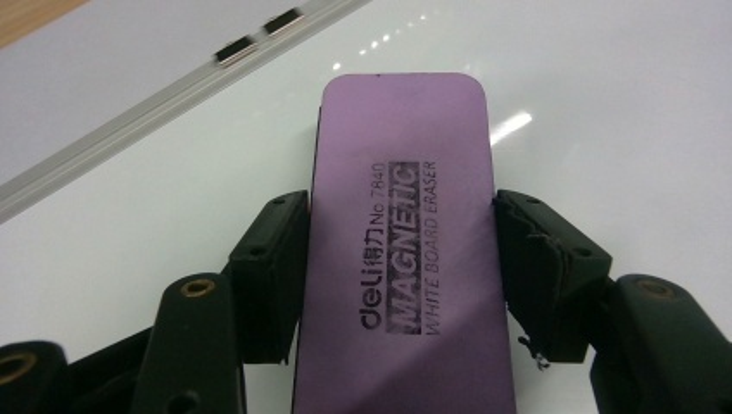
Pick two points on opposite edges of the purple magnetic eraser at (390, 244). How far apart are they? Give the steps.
Physical size ≈ 4.4 cm
Edges: (309, 244), (496, 244)
Apparent size = 496 − 309 = 187 px
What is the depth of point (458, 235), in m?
0.088
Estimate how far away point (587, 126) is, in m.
0.136
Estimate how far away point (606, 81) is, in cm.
14.2
